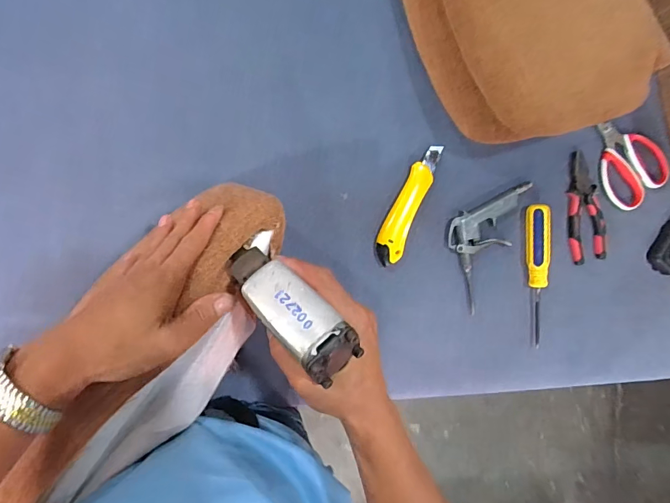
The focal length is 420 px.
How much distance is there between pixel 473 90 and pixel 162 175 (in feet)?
1.269

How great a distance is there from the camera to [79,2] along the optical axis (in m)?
0.487

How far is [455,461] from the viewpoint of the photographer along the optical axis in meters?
1.397

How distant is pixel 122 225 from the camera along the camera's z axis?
0.504 meters

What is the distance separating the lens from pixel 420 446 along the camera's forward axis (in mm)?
1400

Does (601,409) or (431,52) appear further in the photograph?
(601,409)

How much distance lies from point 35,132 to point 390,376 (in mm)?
543

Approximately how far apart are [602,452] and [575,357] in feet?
4.045

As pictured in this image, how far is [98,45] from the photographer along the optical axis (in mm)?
497

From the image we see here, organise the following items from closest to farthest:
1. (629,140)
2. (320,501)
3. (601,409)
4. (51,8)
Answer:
(320,501)
(51,8)
(629,140)
(601,409)

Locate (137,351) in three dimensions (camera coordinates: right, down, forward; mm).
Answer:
(-137, 69, 290)

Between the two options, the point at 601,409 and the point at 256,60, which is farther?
the point at 601,409

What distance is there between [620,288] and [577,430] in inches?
45.40

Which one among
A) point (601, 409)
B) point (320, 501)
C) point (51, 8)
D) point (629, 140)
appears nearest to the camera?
point (320, 501)

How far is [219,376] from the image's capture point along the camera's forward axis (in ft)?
1.260

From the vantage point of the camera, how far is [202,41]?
51.7 cm

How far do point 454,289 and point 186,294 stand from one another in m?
0.376

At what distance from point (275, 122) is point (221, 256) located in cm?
24.5

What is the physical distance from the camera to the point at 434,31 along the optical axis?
0.493 metres

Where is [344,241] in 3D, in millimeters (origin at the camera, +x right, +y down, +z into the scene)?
(12, -13, 542)

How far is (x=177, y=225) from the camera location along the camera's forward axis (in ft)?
1.235

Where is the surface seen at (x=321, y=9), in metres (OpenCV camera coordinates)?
(-0.017, -0.295, 0.509)

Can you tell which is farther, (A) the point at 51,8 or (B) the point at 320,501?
(A) the point at 51,8
